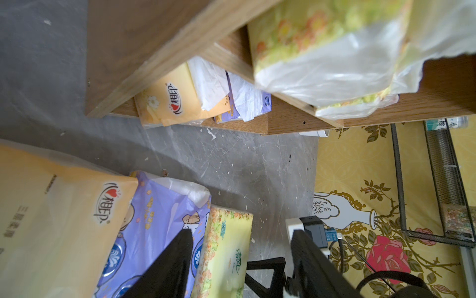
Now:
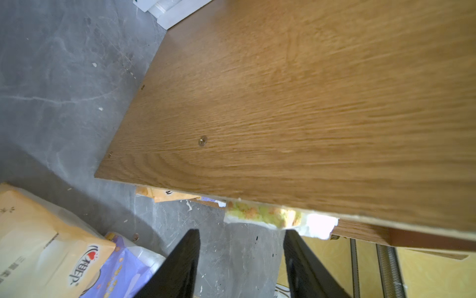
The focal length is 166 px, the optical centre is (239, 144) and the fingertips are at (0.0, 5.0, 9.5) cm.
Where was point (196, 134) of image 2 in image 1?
out of view
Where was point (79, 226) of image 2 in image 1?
[82, 166]
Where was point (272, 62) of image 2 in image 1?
out of view
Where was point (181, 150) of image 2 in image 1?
out of view
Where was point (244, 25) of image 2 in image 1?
out of view
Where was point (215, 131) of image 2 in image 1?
out of view
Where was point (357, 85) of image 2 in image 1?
out of view
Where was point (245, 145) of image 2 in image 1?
out of view
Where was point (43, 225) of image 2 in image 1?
[31, 170]
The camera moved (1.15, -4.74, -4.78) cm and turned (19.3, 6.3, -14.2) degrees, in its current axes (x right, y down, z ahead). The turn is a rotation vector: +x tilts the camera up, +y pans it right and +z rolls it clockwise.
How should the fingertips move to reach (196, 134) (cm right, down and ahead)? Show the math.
Same point in image 1: out of view, so can't triangulate
Estimated depth ≈ 12.9 cm
Right of the camera = (x - centre x) · depth / focal length = (196 - 239) · 12.9 / 166 = -3.3 cm
Down from the camera = (y - centre y) · depth / focal length = (134 - 144) · 12.9 / 166 = -0.8 cm
From the fingertips = (right, down, depth) - fingertips = (-3.3, -0.8, 12.9) - (0.0, 5.0, 9.5) = (-3.3, -5.8, 3.4) cm
Is that point where the fingertips would close? no
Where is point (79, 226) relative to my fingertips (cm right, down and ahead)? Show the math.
Same point in image 1: (82, 166)
Lens distortion: small
Without the rotation = (82, 166) rotated by (-19.3, -6.3, 14.2) degrees = (22, 182)
Shift in x = 22 - 79 = -57 px
Pixels from centre = 22 - 239 = -217 px
Depth = (focal length · move right - pixels from centre · move ahead) / shift = (166 · 1.15 - (-217) · (-4.78)) / (-57) = (190.9 - 1037.26) / (-57) = -846.36 / (-57) = 14.8 cm
Right of the camera ≈ -14.3 cm
Down from the camera ≈ 6.9 cm
From the fingertips = (right, down, depth) - fingertips = (-14.3, 6.9, 14.8) - (0.0, 5.0, 9.5) = (-14.3, 1.9, 5.3) cm
Is that point where the fingertips would close? no
